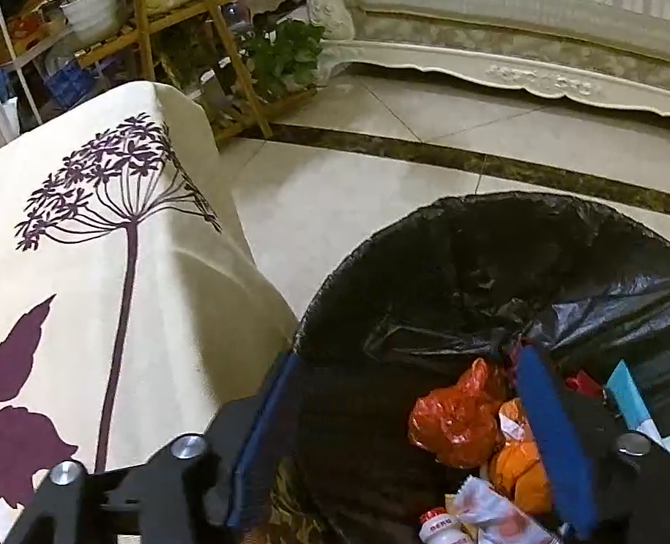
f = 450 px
Q1. Estimate depth: the spot at (x=652, y=61). Give it in millimetres. A rough figure will do. Just the number.
A1. 977

Q2. Tell me which of the spot at (x=162, y=283) and the spot at (x=496, y=423) is more distant from the lens.
A2. spot at (x=496, y=423)

Q3. How far is the spot at (x=357, y=452) to the spot at (x=277, y=234), in millimetres? A rough figure will do. Just the number.
A3. 901

Q4. how far away is the spot at (x=92, y=68) from the camera in this shot
Give it in millimetres. A rough figure will do. Just the number.
A4. 1179

Q5. Does the spot at (x=357, y=452) fall at a range of less than 400mm from the camera? Reply YES or NO.
A5. YES

Q6. Tell me the distance from the camera to the spot at (x=660, y=176). Give it in millimetres. A rough figure will do. Just the number.
A6. 1036

